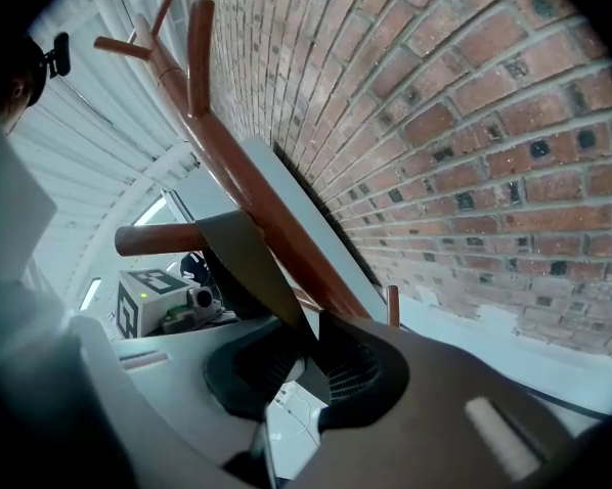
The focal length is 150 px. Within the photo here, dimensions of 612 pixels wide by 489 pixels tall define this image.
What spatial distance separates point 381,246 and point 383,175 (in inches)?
13.31

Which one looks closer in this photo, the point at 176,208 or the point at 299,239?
the point at 299,239

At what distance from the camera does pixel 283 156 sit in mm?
770

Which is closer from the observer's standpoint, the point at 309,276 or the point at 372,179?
the point at 309,276

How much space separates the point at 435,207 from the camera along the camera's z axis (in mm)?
297

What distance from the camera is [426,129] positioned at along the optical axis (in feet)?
0.654

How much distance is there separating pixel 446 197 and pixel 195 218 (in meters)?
0.862

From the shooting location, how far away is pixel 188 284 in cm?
15.8

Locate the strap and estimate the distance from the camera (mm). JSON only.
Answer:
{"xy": [254, 264], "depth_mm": 100}

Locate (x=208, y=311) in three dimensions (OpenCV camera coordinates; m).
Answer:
(-0.109, 0.075, 0.150)

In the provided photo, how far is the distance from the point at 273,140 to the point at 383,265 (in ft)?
2.882

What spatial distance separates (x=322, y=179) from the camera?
638mm

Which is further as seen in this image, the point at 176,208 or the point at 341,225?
the point at 341,225

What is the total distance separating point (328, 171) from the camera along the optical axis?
567 mm

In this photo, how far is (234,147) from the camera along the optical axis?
107 mm

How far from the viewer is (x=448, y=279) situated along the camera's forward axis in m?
0.389

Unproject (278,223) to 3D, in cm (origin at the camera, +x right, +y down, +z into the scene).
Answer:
(-2.0, -1.5, 11.1)

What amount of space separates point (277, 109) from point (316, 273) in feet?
2.307
